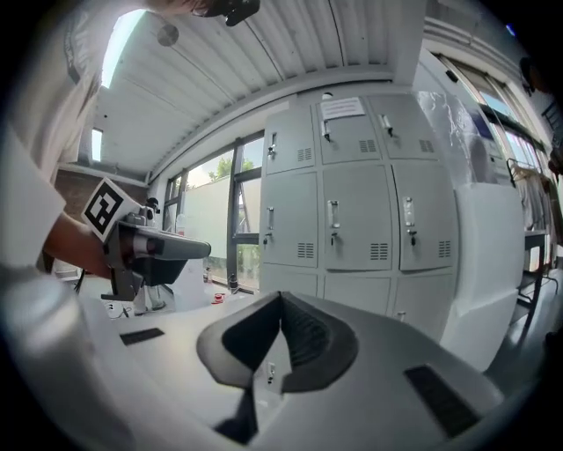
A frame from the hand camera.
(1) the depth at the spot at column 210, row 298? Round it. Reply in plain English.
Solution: Looking through the camera, the spot at column 210, row 298 is about 52 in away.
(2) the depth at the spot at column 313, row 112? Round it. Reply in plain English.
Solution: Looking through the camera, the spot at column 313, row 112 is about 23 in away.
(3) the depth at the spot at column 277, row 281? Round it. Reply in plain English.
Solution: Looking through the camera, the spot at column 277, row 281 is about 23 in away.
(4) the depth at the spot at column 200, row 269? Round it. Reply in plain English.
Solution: Looking through the camera, the spot at column 200, row 269 is about 51 in away.
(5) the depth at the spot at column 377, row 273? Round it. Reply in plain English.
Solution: Looking through the camera, the spot at column 377, row 273 is about 17 in away.
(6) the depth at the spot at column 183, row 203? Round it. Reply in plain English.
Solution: Looking through the camera, the spot at column 183, row 203 is about 95 in away.
